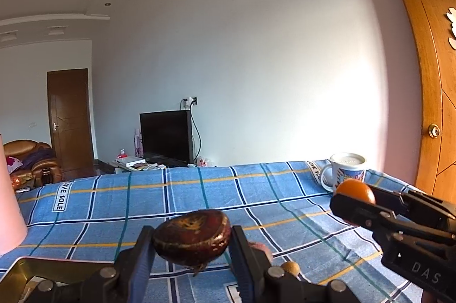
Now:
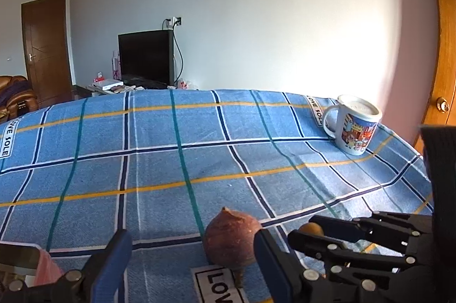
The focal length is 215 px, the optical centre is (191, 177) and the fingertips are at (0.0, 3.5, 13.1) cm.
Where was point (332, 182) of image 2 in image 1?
[328, 224]
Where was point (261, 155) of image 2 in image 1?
[271, 212]
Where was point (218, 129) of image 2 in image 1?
[237, 197]
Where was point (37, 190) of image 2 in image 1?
[95, 238]
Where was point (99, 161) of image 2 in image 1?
[146, 221]
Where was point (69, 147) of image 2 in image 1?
[120, 209]
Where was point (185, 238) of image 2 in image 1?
[217, 267]
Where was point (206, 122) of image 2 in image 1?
[227, 192]
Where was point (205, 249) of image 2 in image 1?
[233, 272]
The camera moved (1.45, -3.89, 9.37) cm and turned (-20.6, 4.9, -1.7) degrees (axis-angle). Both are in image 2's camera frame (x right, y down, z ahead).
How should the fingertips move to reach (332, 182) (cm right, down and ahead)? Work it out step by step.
In image 1: (328, 224)
Lens distortion: too large to triangulate
Depth ≈ 25.8 cm
Right of the camera ≈ 19.9 cm
Down from the camera ≈ 0.8 cm
From the fingertips = (right, down, depth) - fingertips = (19.9, 0.8, 25.8) - (0.0, 3.5, 13.1) = (19.9, -2.7, 12.7) cm
Would closing now pinch that exact spot? no
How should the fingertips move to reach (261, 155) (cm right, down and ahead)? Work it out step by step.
In image 1: (271, 212)
Lens distortion: too large to triangulate
Depth ≈ 31.0 cm
Right of the camera ≈ 10.5 cm
Down from the camera ≈ -3.3 cm
From the fingertips = (right, down, depth) - fingertips = (10.5, -3.3, 31.0) - (0.0, 3.5, 13.1) = (10.5, -6.8, 17.9) cm
Would closing now pinch that exact spot? no
